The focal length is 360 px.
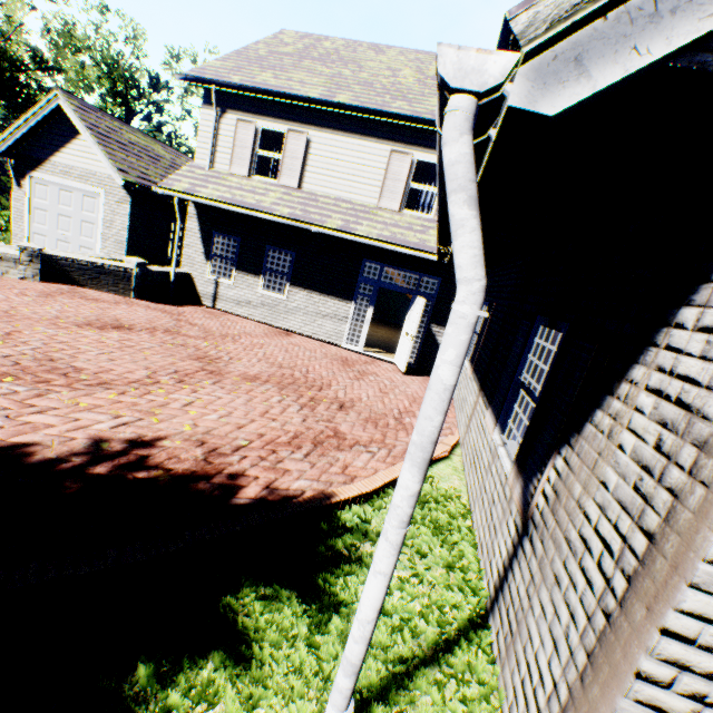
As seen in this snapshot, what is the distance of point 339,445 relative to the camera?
17.2 ft

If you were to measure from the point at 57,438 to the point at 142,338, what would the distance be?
405 centimetres

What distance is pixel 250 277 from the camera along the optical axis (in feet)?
40.0

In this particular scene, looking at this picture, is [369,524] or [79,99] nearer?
[369,524]

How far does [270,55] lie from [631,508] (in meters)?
16.7

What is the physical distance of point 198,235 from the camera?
1230 centimetres

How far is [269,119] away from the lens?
1109 cm

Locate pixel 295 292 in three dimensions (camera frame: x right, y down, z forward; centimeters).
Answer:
(-203, -214, 1192)

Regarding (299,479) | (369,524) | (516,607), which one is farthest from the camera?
(299,479)

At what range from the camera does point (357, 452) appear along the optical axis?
5168 millimetres

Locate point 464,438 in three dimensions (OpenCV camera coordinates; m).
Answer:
(1.90, 1.45, 6.31)

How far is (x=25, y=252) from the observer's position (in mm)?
8844

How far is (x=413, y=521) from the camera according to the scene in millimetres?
3965

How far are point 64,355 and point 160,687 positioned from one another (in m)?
5.18

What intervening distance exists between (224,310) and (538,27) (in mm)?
12628

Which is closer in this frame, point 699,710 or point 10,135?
point 699,710

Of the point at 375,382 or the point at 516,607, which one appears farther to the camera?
the point at 375,382

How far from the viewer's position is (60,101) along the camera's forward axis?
1192 cm

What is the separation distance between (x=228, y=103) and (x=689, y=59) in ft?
43.6

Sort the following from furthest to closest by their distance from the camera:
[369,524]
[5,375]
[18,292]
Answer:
[18,292] > [5,375] > [369,524]

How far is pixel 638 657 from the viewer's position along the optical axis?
1.47 m

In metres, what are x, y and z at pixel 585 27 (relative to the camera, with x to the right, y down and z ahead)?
(0.76, -1.09, 1.18)

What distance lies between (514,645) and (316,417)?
4048mm
